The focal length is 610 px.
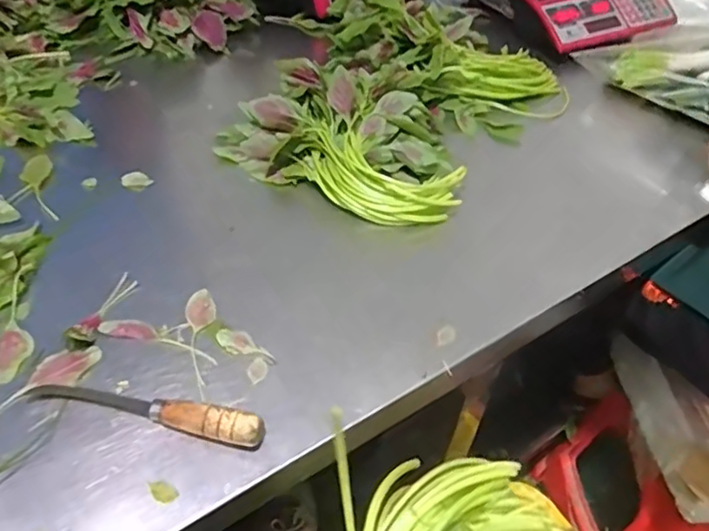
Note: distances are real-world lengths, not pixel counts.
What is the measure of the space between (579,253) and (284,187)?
356 millimetres

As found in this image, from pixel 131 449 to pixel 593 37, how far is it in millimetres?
924

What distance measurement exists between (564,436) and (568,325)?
9.62 inches

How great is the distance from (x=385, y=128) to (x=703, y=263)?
1.393 feet

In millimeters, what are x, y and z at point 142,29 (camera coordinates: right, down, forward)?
(-322, -359, 923)

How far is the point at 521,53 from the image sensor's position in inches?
37.89

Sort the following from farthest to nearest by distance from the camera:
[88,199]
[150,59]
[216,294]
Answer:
1. [150,59]
2. [88,199]
3. [216,294]

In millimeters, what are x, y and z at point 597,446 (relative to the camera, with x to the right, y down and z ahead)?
(528, 394, 1320)

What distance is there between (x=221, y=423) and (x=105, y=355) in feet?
0.473

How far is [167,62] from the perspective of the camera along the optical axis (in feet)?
3.104

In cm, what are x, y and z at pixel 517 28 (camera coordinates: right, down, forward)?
(28.4, -41.5, 106.0)

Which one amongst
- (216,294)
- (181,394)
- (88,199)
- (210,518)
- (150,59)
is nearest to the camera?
(210,518)

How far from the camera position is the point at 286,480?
507 mm

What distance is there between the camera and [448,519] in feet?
1.289

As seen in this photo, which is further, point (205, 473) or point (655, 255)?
point (655, 255)

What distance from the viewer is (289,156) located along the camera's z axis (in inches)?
29.13

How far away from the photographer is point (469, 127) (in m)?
0.870

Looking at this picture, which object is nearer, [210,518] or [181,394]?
[210,518]

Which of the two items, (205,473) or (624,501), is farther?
(624,501)

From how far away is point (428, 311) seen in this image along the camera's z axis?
61.4 cm

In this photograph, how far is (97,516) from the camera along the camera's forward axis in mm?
456

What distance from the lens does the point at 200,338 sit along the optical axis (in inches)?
22.70

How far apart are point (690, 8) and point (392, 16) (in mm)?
622
